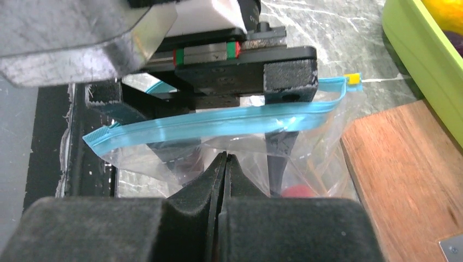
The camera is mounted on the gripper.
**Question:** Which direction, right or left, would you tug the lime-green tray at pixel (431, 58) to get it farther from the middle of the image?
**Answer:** right

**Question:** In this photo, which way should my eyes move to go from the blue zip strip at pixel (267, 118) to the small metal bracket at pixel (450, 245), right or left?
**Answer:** right

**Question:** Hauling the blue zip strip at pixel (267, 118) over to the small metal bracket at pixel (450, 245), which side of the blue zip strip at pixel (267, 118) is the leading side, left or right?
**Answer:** right

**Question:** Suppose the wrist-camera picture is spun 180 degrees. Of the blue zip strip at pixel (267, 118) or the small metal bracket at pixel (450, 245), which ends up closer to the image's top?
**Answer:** the small metal bracket

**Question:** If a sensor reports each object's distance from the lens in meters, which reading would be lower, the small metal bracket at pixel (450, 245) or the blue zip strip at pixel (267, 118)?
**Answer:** the blue zip strip

